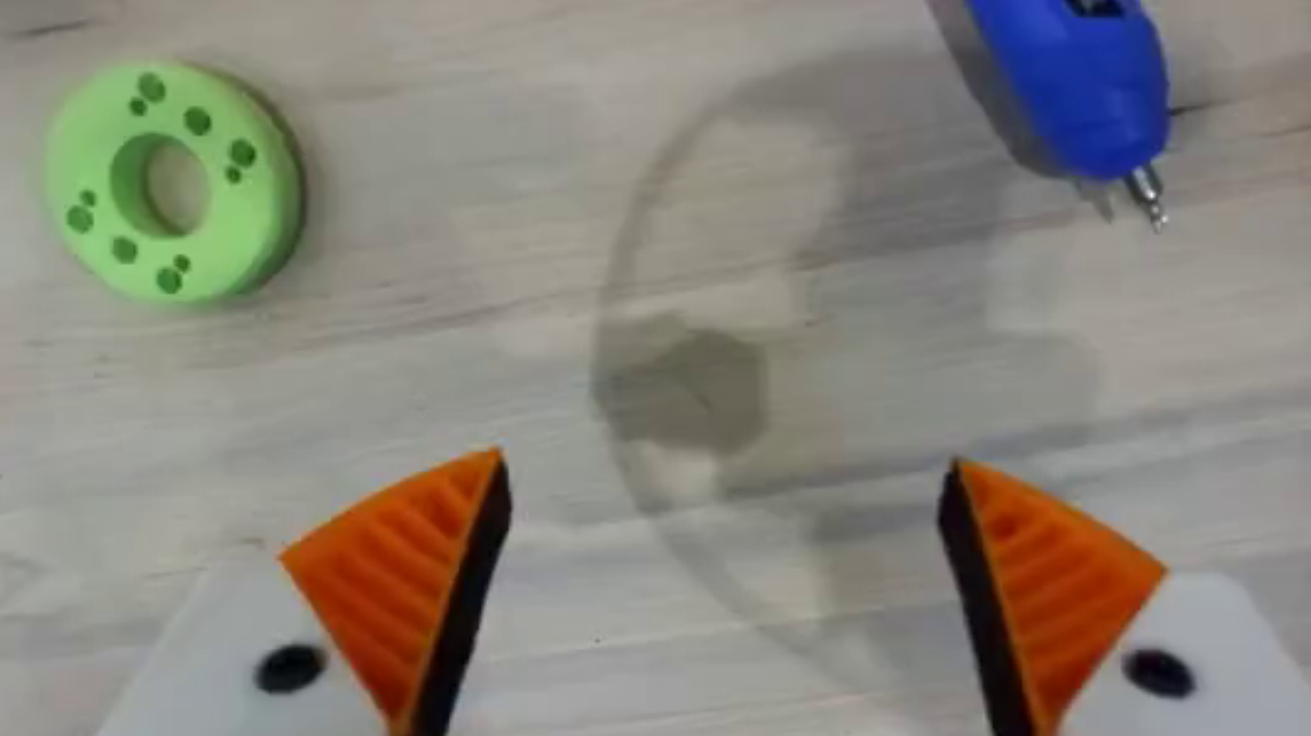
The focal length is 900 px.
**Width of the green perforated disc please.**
approx. 0.092 m

